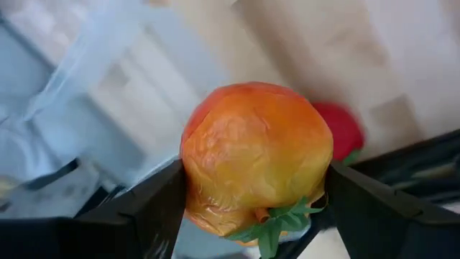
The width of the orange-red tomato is 0.062 metres.
